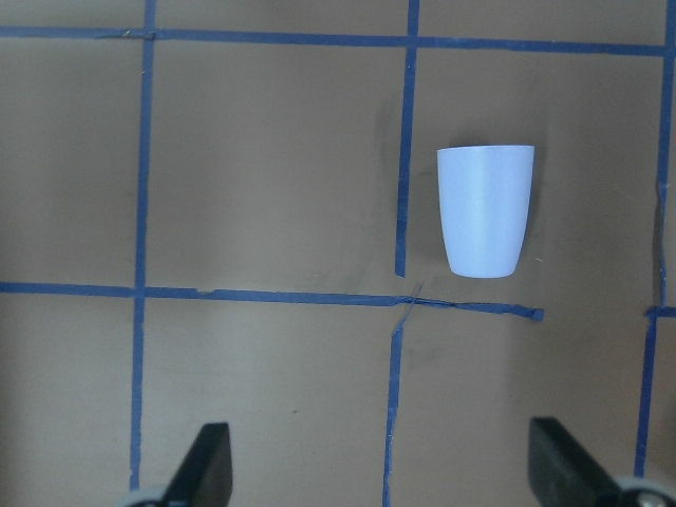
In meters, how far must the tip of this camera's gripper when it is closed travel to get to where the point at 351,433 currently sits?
0.331

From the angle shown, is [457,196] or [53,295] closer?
[457,196]

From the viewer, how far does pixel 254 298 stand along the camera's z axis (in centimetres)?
46.4

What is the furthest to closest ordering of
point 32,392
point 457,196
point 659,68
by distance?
point 32,392, point 659,68, point 457,196

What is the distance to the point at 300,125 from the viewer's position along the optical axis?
453 millimetres

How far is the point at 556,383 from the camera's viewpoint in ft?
1.525

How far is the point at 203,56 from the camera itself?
0.450 metres

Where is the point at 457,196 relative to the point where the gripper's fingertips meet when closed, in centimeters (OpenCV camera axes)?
(8.4, -10.5, 23.8)

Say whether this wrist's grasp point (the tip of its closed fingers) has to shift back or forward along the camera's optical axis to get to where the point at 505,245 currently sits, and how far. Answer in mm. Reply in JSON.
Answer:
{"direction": "forward", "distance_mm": 236}

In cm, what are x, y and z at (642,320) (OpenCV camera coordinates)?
(28.5, 6.2, 46.0)

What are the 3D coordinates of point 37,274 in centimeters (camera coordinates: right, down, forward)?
(-28.7, 1.8, 46.6)

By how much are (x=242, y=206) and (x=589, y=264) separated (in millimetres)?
329

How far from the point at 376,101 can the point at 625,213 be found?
253mm

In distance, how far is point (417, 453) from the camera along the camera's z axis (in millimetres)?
471

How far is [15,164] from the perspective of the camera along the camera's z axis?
45.9cm

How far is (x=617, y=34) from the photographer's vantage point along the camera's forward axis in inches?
17.45

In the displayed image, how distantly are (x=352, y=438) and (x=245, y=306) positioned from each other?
16.3 cm

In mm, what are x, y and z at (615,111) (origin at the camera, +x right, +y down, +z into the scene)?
(253, -132, 448)

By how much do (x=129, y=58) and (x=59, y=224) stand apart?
0.168 metres

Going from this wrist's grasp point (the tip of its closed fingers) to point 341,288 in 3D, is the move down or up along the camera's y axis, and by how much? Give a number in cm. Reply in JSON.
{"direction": "up", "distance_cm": 2.6}

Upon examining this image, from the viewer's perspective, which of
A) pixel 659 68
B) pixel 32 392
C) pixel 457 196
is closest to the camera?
pixel 457 196

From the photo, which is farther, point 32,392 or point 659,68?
point 32,392

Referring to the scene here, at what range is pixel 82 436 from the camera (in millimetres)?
475

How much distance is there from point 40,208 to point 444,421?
0.433 meters

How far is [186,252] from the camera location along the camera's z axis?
0.462 metres

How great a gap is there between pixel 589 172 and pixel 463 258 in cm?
15.7
